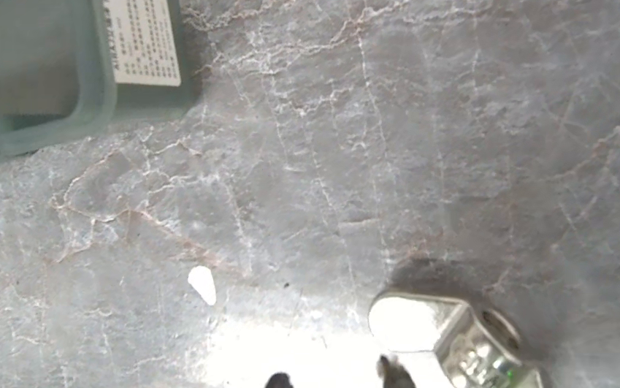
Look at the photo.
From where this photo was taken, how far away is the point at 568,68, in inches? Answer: 4.8 inches from the camera.
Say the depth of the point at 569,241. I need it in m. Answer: Roughly 0.127 meters.
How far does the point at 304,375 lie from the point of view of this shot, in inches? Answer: It's 6.3 inches away.
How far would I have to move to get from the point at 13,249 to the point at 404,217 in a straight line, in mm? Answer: Close to 154 millimeters.
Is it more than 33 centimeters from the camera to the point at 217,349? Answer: No.
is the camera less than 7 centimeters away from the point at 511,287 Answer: No.
